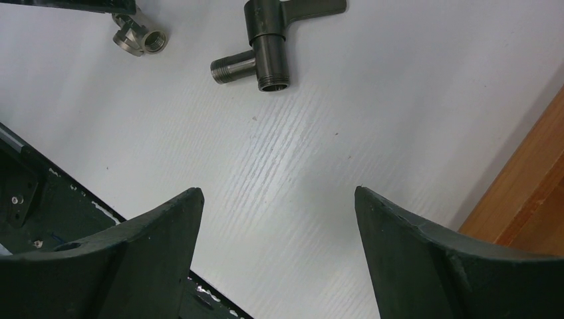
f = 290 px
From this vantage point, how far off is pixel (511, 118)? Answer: 19.1 centimeters
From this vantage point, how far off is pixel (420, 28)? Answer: 20.5 centimeters
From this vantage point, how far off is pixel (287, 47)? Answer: 23.3 centimeters
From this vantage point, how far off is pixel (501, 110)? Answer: 19.2 centimeters
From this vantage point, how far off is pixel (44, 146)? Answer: 31.4 centimeters
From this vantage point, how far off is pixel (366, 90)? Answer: 21.7 centimeters
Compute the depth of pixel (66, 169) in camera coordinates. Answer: 30.6 centimeters
